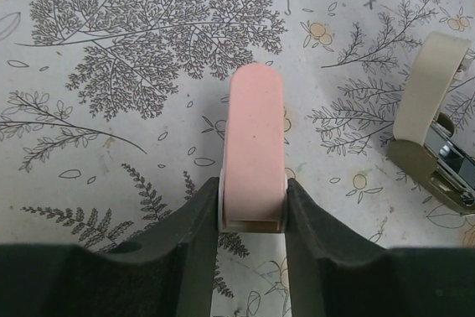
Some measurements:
Question: How wide must the gripper open to fit around the pink stapler at pixel [253, 132] (inches)?
Answer: 1.0 inches

Question: Looking at this picture, how long is the pink stapler at pixel [253, 132] (inches)?
Answer: 3.0 inches

Question: Report the depth value at the pink stapler at pixel [253, 132]. Measure in inches.
Answer: 5.3 inches

